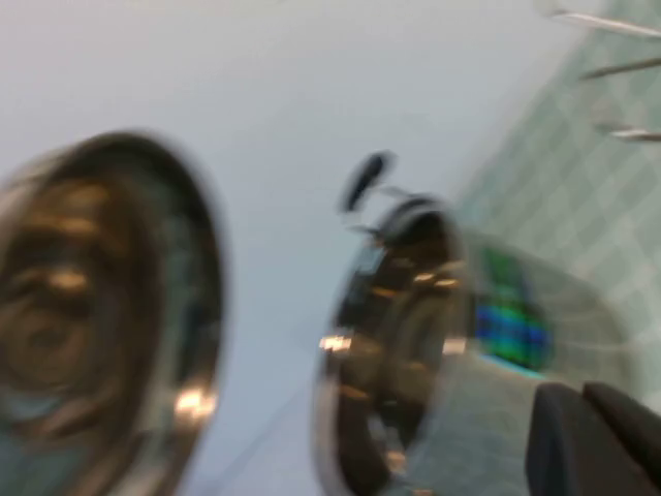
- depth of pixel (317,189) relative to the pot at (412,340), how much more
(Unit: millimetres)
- 155 mm.
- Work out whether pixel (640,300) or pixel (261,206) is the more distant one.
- Pixel (261,206).
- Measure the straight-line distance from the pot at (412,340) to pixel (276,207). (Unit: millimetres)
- 255 mm.
